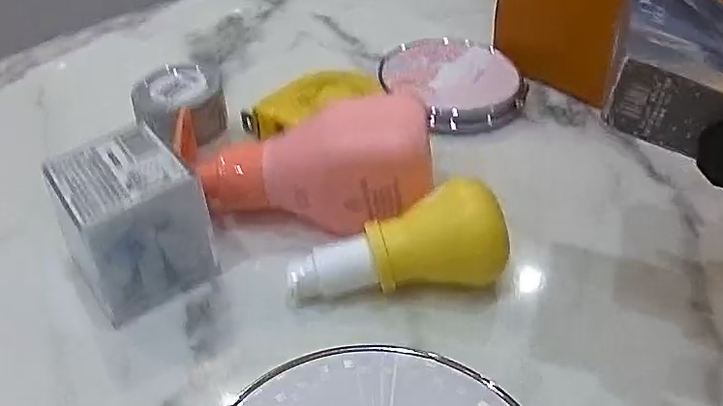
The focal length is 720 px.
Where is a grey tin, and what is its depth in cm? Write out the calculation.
Pixel: (178, 98)
Endpoints: (135, 113), (225, 96)
Size in pixels = sqrt((225 - 135)**2 + (113 - 96)**2) = 92 px
True size ~ 3.9 cm
Depth = focal length * true size / size in pixels = 720 * 3.9 / 92 = 30.5 cm
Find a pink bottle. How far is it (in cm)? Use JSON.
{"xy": [343, 165], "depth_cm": 25.2}
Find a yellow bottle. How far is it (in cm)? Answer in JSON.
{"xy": [439, 243], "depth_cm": 23.9}
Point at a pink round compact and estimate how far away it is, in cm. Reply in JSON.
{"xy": [454, 78], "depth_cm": 33.5}
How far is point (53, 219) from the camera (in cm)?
28.6
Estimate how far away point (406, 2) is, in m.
0.424
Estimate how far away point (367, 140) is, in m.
0.251
